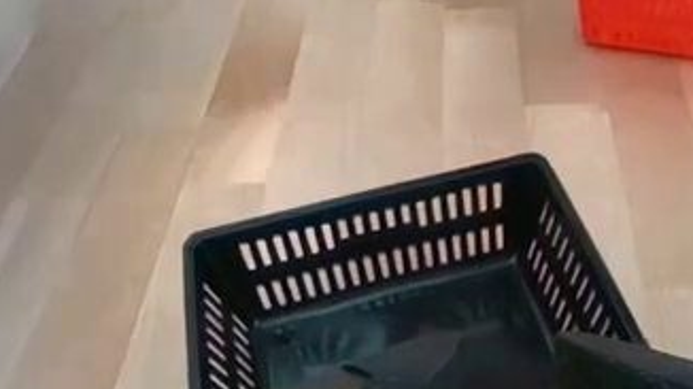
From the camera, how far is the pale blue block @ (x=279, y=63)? no pale blue block visible
Where in the image do you see the black basket, and how far from the camera (in millimetres)? (x=394, y=288), 313 mm
